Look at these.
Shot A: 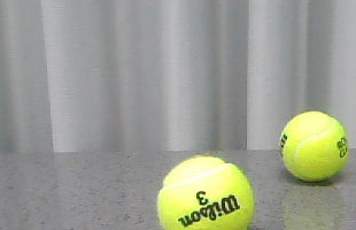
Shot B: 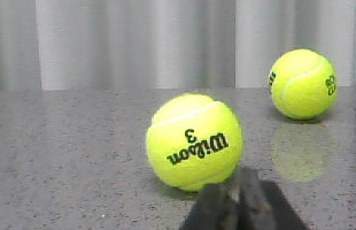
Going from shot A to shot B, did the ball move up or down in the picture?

up

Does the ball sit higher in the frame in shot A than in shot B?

no

